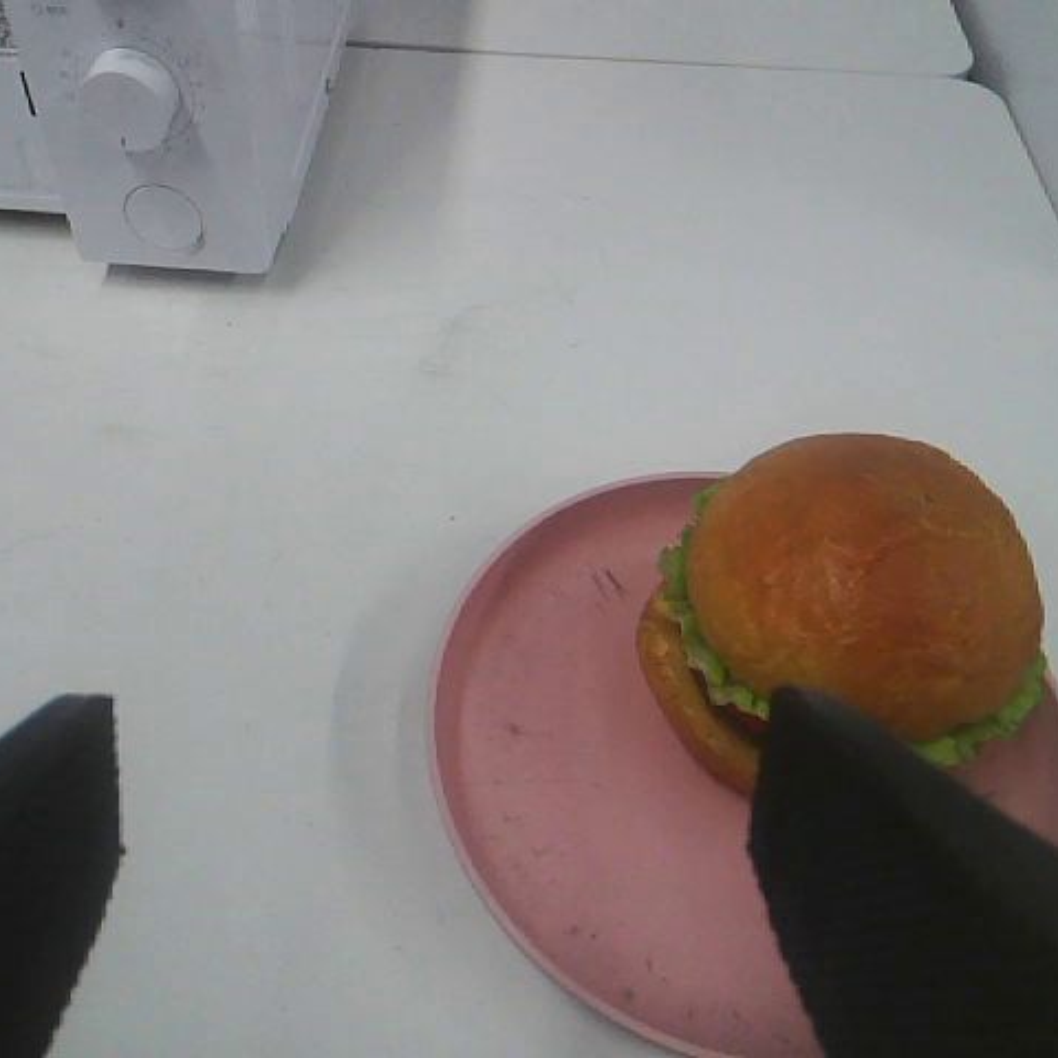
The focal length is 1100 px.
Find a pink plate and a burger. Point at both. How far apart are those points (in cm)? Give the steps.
Pink plate: pixel (558, 772), depth ≈ 37.2 cm
Burger: pixel (856, 598), depth ≈ 31.0 cm
Gap across the image ≈ 10.1 cm
Depth gap = 37.2 − 31.0 = 6.2 cm
Straight-line distance = √(gap across the image² + depth gap²) = √(10.1² + 6.2²) = 11.9 cm
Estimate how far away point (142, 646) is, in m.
0.409
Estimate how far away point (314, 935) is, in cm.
34.1
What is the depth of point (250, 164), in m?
0.479
